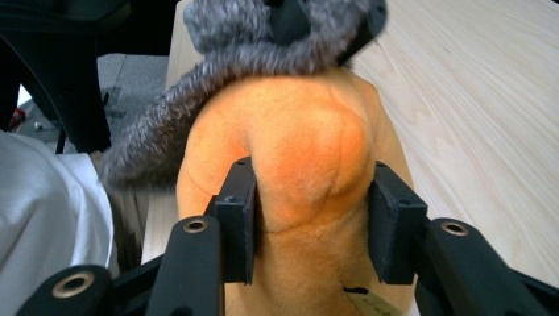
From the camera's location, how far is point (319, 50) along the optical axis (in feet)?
0.306

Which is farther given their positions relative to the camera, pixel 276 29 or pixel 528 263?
pixel 528 263

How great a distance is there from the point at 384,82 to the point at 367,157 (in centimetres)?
26.8

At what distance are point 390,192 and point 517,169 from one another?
0.764 ft

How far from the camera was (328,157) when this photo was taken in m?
0.074

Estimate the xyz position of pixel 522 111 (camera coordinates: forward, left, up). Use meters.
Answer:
(0.284, -0.243, 0.047)

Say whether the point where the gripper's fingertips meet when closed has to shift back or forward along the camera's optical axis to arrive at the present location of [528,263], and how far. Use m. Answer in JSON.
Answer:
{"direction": "forward", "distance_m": 0.073}

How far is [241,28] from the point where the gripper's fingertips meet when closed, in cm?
6.4

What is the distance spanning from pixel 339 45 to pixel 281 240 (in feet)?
0.210

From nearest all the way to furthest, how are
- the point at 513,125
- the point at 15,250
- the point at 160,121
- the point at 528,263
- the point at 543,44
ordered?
1. the point at 160,121
2. the point at 528,263
3. the point at 15,250
4. the point at 513,125
5. the point at 543,44

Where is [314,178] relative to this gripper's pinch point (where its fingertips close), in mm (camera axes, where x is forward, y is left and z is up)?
(-38, 0, 1)

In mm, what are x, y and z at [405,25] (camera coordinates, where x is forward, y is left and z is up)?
(405, -179, 188)

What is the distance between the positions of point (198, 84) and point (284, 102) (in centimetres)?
5.7

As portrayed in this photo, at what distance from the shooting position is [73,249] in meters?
0.251

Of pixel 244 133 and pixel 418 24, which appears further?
pixel 418 24

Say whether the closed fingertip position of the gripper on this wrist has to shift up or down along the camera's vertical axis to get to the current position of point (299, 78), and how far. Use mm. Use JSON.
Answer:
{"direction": "up", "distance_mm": 31}

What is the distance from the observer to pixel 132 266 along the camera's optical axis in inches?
11.68

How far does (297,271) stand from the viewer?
0.261 ft

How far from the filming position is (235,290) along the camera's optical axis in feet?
0.306

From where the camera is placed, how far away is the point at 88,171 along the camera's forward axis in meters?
0.312

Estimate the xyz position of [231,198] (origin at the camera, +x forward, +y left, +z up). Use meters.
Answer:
(0.072, 0.012, -0.010)

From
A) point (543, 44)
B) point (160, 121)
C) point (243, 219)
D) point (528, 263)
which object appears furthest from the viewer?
point (543, 44)

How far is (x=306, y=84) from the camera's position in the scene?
0.277ft

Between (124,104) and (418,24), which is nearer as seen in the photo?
(418,24)

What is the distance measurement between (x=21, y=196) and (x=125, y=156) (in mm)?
140

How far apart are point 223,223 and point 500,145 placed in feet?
0.922

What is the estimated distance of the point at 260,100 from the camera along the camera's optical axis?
0.282 ft
